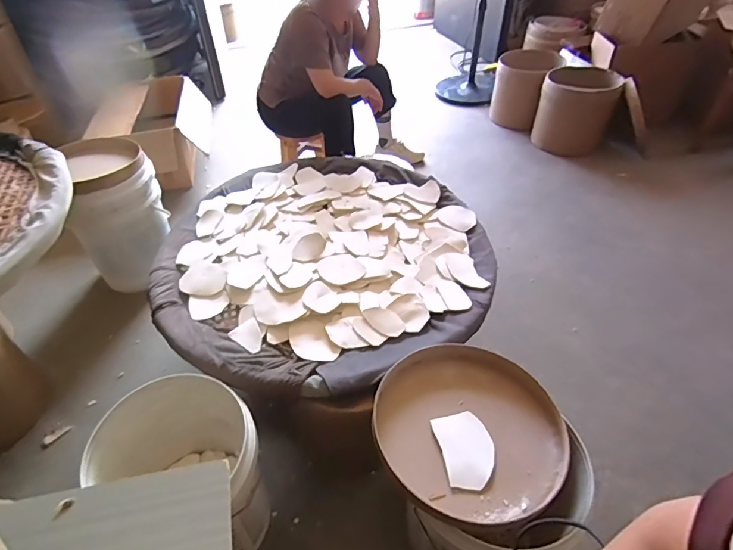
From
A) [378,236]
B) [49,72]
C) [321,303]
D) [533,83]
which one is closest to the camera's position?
[321,303]

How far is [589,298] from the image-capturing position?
145.5 centimetres

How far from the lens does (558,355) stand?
1.207m

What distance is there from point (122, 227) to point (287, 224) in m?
0.544

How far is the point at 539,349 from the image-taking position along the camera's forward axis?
1.228 metres

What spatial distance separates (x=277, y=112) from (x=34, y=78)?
141.2 cm

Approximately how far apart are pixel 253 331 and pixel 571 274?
1.076 metres

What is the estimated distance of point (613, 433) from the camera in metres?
1.061

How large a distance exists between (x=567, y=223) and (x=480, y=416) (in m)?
1.058

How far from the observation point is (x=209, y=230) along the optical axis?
118.7cm

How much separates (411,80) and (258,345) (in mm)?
1980

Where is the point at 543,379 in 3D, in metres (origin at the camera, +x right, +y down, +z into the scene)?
(0.442, 0.264, 1.178)

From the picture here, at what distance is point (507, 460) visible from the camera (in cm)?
72.7

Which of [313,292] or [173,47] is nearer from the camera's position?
[313,292]

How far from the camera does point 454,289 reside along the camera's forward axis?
1.020m

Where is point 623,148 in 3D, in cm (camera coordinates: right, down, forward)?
(94.8, -47.3, 177.0)

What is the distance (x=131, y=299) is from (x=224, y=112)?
4.756 ft

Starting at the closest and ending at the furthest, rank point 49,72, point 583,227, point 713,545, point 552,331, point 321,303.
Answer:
1. point 713,545
2. point 321,303
3. point 552,331
4. point 583,227
5. point 49,72

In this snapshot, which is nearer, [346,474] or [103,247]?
[346,474]

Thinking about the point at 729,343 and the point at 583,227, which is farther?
the point at 583,227

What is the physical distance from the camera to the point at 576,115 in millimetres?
1779

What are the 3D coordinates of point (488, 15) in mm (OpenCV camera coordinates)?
(567, -1224, 2181)

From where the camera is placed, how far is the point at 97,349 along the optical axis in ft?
4.320
